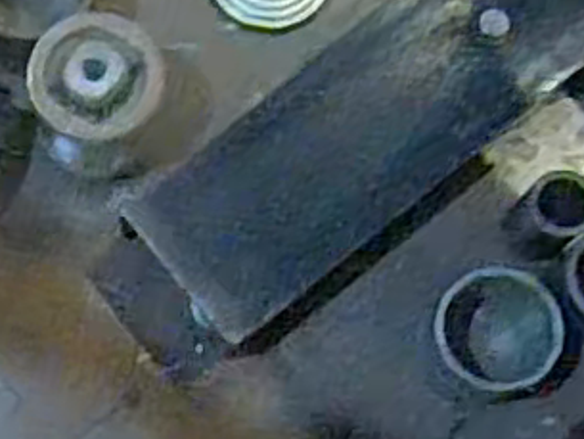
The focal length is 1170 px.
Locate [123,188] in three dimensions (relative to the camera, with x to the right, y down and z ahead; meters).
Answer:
(-0.099, -0.018, 0.684)

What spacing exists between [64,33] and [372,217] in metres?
0.201

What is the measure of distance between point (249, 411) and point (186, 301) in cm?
7.2

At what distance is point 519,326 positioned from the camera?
663 millimetres

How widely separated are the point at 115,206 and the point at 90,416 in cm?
12.4

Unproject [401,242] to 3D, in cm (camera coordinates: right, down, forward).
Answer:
(6.1, 1.4, 68.3)

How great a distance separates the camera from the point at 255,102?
2.280 feet

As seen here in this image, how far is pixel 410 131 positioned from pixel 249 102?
94 mm

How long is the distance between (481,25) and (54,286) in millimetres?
289

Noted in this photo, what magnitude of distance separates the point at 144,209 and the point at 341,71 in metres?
0.140

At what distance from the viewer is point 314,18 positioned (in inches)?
29.43

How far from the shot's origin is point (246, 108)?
694 mm

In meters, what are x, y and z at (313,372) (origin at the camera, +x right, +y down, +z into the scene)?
(0.011, 0.086, 0.654)

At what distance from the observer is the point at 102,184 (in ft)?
2.245

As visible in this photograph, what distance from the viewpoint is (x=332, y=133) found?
0.687 meters

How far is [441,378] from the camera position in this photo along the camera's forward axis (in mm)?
663

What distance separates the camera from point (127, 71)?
2.110 ft

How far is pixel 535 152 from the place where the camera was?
73.2cm
